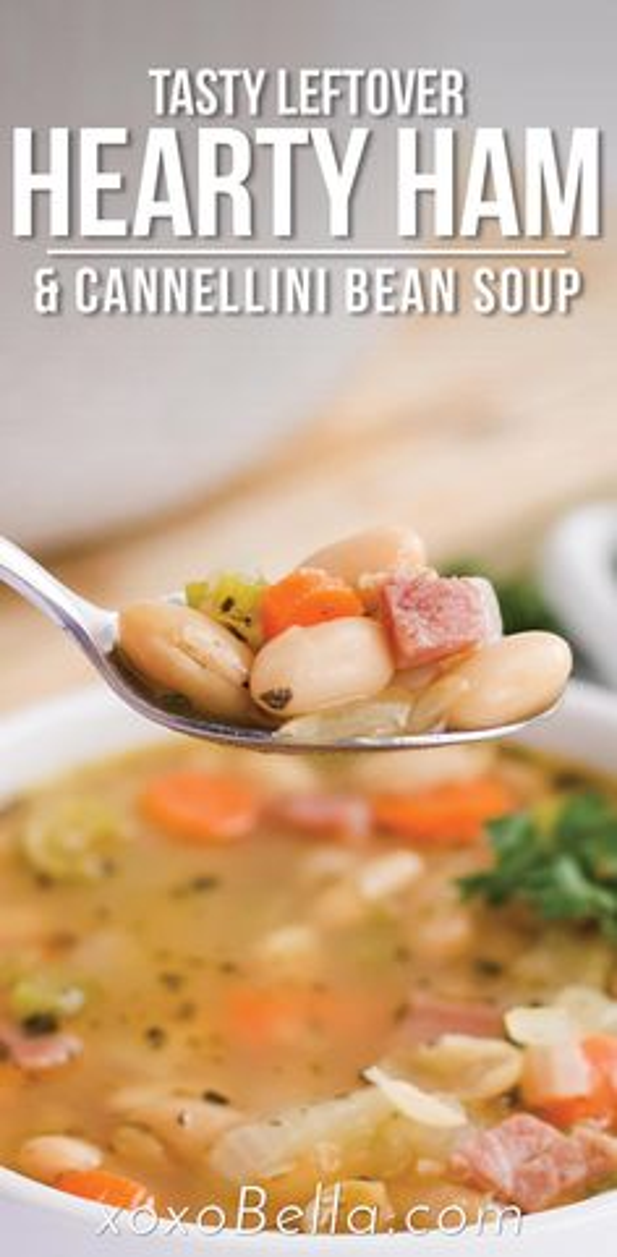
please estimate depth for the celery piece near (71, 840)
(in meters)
0.579
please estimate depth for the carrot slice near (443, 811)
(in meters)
0.592
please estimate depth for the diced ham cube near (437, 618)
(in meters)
0.485
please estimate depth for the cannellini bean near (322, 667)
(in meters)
0.479
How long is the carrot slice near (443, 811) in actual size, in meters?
0.023
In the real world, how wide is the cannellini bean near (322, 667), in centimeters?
1.0
